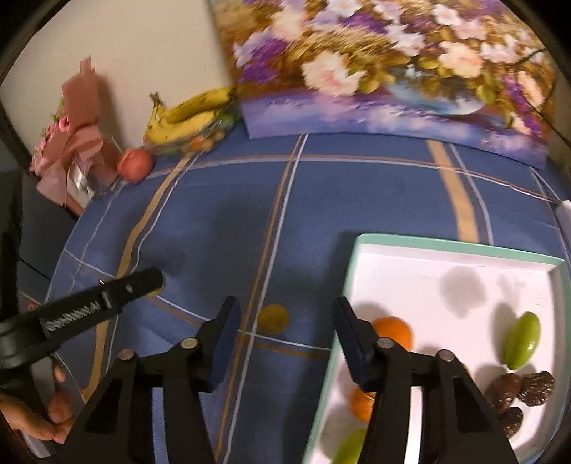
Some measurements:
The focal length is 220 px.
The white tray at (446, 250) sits 15.4cm from the camera.
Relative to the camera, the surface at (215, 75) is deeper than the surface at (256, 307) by 12.5cm.
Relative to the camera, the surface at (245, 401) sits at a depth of 14.9cm.
